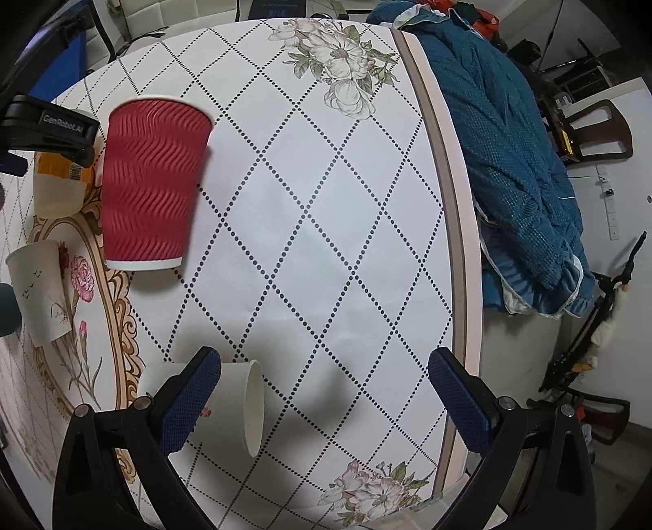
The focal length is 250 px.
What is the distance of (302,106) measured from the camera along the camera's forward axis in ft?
0.649

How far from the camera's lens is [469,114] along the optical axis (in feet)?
2.186

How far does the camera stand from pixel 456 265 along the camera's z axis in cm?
23.2

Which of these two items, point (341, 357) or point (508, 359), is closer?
point (341, 357)

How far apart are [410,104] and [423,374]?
29.1cm

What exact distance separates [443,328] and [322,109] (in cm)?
24.6

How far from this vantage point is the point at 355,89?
20.7 cm

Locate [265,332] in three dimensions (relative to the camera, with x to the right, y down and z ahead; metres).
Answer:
(-0.047, 0.044, 0.199)

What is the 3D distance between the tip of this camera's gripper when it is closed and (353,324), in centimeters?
8.7

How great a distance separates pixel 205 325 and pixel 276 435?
0.123 metres

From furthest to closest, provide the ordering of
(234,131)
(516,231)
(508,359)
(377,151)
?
(508,359)
(516,231)
(377,151)
(234,131)

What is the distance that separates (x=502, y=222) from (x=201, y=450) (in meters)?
0.950

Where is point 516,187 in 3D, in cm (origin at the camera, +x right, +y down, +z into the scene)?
(65.6, -30.7, 63.0)

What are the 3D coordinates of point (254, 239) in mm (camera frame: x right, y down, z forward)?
(-55, -30, 195)

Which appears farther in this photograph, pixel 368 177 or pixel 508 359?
pixel 508 359

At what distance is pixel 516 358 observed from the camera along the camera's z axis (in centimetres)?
119.2

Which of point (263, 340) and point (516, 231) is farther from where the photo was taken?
point (516, 231)

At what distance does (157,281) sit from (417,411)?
28.5 cm

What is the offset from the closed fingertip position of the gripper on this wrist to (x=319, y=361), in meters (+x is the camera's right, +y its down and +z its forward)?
(-0.005, 0.035, 0.079)

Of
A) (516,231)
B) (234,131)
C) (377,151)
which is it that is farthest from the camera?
(516,231)

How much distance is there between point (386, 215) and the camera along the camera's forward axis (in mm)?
216

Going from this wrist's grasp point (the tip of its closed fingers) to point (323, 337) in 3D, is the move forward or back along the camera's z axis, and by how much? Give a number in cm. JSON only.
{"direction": "forward", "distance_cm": 7.9}

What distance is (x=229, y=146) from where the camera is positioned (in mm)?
187

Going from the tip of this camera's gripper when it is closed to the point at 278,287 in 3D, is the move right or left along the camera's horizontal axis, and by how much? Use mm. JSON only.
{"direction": "left", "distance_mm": 38}

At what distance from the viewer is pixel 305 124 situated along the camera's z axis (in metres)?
0.199

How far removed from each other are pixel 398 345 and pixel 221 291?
16.4cm

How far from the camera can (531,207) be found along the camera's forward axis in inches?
24.05
